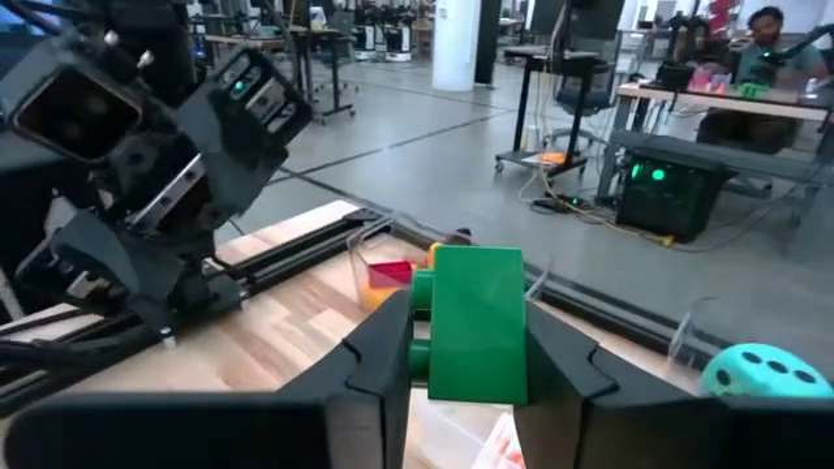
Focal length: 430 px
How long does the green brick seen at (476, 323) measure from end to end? 0.032 metres.
